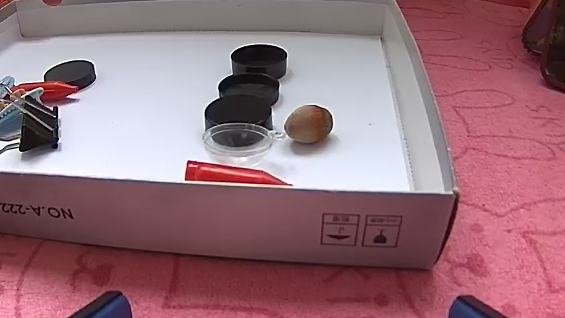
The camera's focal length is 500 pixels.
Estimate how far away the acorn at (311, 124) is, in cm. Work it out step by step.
True size ~ 2.3 cm
Edges: (285, 124), (332, 124)
Size in pixels = 332 - 285 = 47 px
Depth = focal length * true size / size in pixels = 500 * 2.3 / 47 = 24.5 cm
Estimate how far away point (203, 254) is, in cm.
17.9
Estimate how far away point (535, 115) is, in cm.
27.3
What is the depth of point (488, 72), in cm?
31.7
